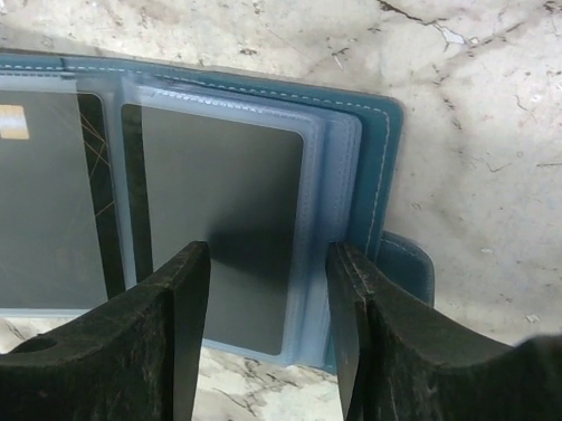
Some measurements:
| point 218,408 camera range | 8.5 inches |
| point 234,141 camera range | 5.3 inches |
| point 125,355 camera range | 3.0 inches |
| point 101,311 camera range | 3.7 inches |
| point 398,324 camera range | 3.3 inches |
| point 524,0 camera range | 4.3 inches |
